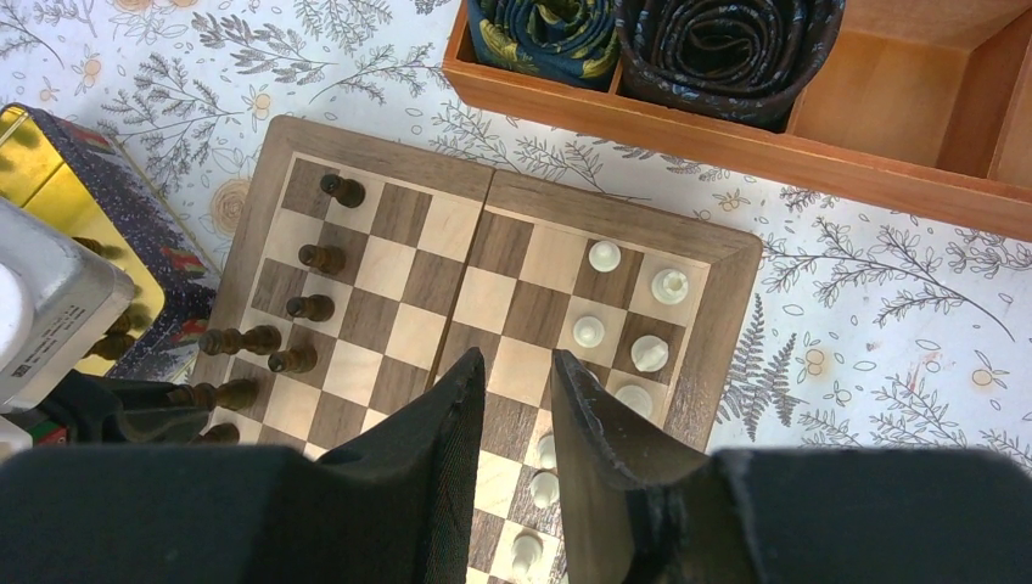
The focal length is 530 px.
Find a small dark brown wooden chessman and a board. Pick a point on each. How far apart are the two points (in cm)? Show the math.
Small dark brown wooden chessman: pixel (346, 189), depth ≈ 28.0 cm
Board: pixel (467, 237), depth ≈ 28.4 cm
Difference in the image plane ≈ 7.0 cm
Depth difference = 28.4 − 28.0 = 0.4 cm
Distance = √(difference in the image plane² + depth difference²) = √(7.0² + 0.4²) = 7.0 cm
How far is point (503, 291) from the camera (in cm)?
27.9
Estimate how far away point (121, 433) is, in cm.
17.3
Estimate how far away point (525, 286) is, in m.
0.277
